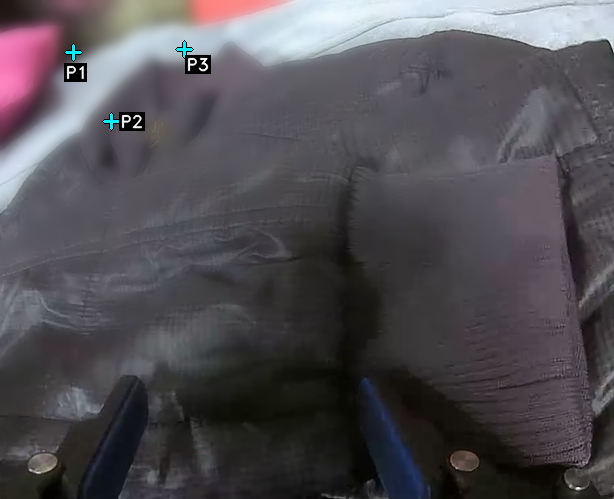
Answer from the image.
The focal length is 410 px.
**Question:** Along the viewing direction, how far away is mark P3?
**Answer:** about 374 millimeters

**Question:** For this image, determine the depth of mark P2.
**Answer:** about 305 millimeters

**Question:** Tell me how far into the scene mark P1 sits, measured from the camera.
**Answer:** about 746 millimeters

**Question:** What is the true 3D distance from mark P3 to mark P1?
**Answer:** about 598 millimeters

